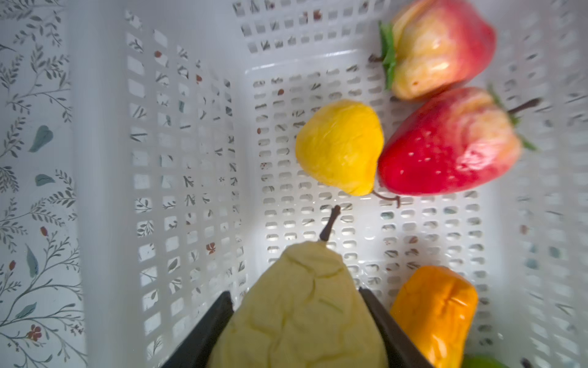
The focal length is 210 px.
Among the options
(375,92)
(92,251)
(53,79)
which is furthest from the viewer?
(53,79)

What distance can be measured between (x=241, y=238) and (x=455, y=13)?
0.641ft

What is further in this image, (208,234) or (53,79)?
(53,79)

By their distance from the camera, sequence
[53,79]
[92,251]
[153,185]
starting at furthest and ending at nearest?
[53,79]
[153,185]
[92,251]

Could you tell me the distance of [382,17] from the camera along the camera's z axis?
0.140m

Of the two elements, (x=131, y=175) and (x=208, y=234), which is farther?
(x=208, y=234)

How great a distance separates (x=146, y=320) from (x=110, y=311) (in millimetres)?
16

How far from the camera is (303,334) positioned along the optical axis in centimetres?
5.9

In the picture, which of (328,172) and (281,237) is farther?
(281,237)

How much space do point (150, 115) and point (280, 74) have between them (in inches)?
4.25

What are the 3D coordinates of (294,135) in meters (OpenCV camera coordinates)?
(0.000, -0.039, 0.175)

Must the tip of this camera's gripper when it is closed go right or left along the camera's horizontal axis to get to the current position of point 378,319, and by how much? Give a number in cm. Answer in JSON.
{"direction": "right", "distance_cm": 2.7}

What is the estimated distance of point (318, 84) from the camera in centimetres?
17.2

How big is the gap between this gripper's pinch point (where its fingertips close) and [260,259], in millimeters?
88

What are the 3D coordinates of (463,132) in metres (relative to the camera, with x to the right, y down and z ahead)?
(0.093, -0.027, 0.113)

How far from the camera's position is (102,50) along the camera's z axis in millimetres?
86

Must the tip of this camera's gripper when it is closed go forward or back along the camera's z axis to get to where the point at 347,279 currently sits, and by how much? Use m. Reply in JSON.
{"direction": "back", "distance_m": 0.019}

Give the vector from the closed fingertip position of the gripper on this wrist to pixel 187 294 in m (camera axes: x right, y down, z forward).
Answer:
(-0.060, 0.008, 0.022)

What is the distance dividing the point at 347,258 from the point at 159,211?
0.140m

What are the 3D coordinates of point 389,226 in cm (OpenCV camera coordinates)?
(7.8, 3.2, 17.0)

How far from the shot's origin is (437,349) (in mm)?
120

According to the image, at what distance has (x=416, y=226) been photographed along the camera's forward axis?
16.4 cm

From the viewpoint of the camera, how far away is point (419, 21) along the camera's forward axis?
11.9 cm

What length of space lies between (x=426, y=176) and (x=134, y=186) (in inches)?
6.30

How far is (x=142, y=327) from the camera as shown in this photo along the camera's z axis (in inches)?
3.61

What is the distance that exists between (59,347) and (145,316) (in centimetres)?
22.2

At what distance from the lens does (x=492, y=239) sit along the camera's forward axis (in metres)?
0.159
